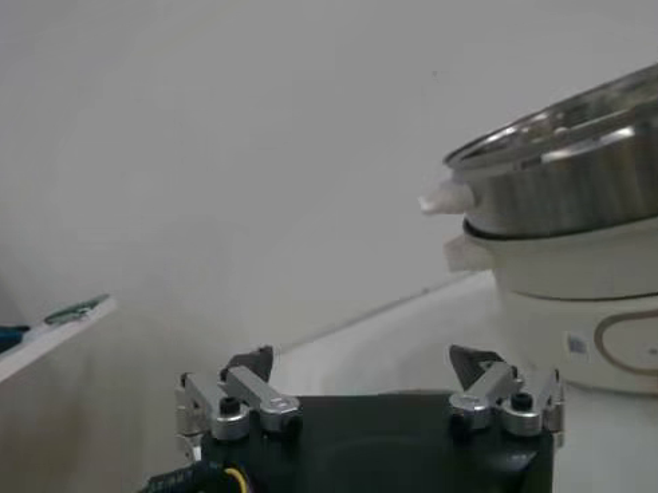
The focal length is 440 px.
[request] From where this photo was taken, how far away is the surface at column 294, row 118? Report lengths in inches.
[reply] 27.8 inches
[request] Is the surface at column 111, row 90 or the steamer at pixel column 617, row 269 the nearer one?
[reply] the steamer at pixel column 617, row 269
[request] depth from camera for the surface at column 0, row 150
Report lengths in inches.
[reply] 28.6 inches
